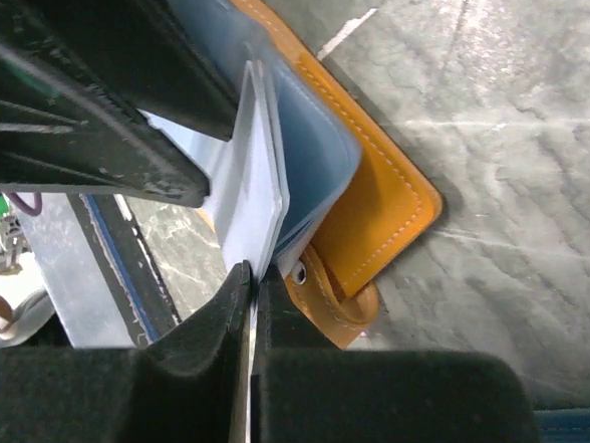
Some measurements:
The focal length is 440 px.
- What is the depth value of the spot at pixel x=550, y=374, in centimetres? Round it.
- about 11 cm
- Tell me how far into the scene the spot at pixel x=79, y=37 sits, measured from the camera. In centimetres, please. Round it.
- about 14 cm
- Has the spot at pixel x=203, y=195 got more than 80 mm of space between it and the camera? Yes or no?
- yes
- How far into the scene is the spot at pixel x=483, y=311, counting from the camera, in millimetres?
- about 114 mm
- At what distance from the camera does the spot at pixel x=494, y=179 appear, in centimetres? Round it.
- about 10 cm
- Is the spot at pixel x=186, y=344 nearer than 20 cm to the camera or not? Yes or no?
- yes
